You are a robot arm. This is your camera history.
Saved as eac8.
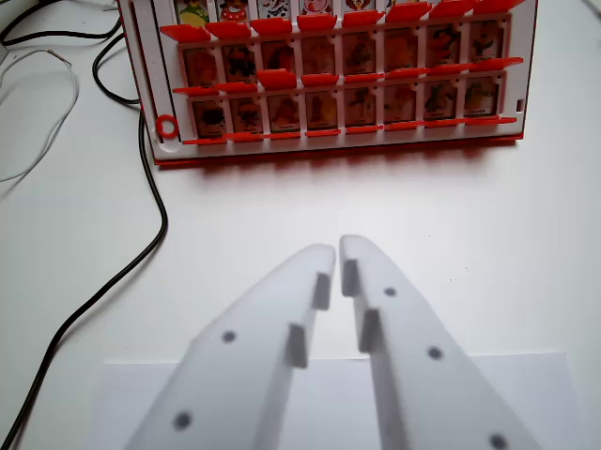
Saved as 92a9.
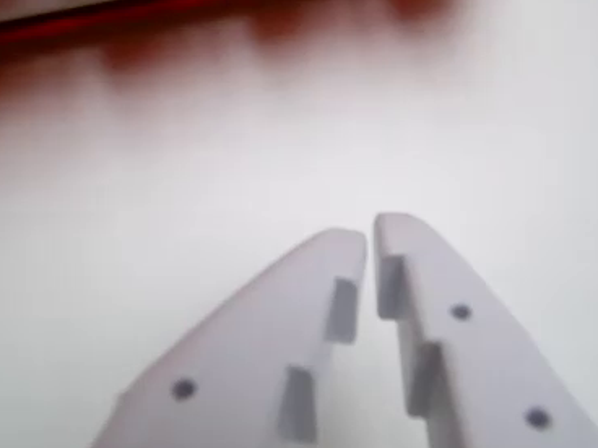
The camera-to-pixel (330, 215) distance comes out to 4.4 inches.
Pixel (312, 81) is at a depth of 4.6 inches.
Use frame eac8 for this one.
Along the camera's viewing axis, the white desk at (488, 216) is 9.5 inches out.
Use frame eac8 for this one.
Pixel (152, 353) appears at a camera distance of 8.6 inches.
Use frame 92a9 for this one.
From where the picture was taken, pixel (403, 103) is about 4.6 inches away.
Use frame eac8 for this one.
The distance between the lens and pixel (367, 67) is 10.2 inches.
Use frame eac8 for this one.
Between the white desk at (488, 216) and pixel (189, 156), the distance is 9.7 inches.
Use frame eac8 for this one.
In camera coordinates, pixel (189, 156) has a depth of 11.2 inches.
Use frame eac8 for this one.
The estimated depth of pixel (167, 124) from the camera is 10.9 inches.
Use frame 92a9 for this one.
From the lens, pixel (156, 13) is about 4.7 inches away.
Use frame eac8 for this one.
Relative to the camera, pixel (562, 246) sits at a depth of 8.9 inches.
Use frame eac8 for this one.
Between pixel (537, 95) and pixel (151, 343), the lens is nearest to pixel (151, 343).
